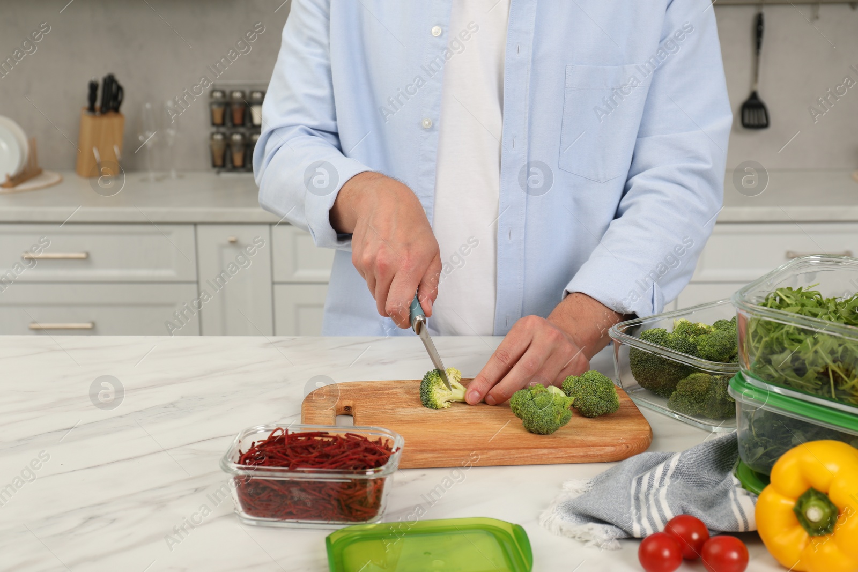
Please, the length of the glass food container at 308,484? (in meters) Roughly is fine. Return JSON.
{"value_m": 0.16}

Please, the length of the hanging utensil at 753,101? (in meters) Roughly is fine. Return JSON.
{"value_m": 0.33}

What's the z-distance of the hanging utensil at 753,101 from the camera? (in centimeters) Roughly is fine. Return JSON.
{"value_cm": 320}

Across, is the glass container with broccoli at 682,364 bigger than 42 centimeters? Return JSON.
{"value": false}

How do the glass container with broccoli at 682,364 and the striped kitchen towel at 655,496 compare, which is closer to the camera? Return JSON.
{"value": "striped kitchen towel"}

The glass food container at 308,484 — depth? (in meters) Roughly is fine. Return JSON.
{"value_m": 1.13}

